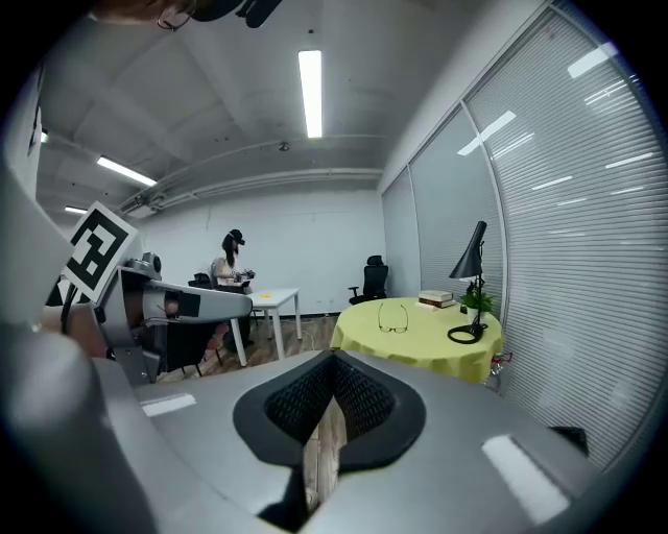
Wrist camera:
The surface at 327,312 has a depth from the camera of 3.19 m.
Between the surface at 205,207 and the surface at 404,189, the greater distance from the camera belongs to the surface at 205,207.
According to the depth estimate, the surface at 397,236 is 2.47 m from the camera.
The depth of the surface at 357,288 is 2.93 m.
